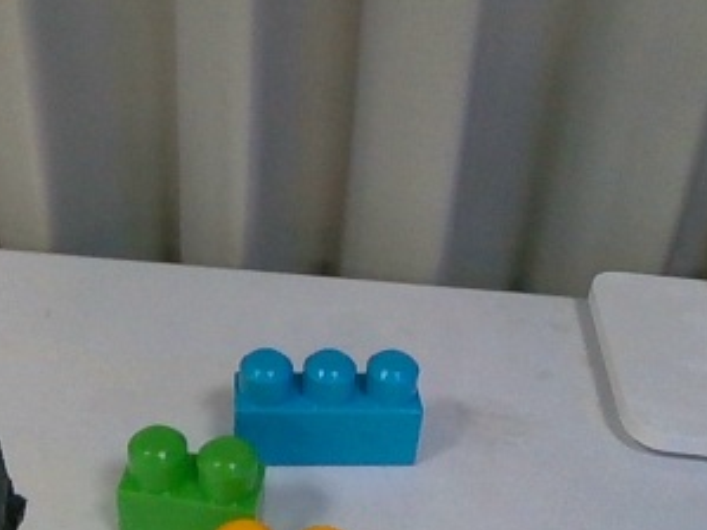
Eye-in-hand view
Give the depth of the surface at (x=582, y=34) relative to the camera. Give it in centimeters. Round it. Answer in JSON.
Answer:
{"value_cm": 63}
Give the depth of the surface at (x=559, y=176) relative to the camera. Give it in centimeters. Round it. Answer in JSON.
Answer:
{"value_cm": 68}
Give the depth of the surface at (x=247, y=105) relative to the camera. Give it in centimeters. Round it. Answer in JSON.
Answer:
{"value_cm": 63}
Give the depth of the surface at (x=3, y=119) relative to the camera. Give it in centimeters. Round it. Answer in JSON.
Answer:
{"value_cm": 64}
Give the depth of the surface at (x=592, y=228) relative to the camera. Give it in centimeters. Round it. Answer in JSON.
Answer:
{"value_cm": 68}
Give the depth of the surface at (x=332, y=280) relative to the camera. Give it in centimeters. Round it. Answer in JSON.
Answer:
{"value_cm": 69}
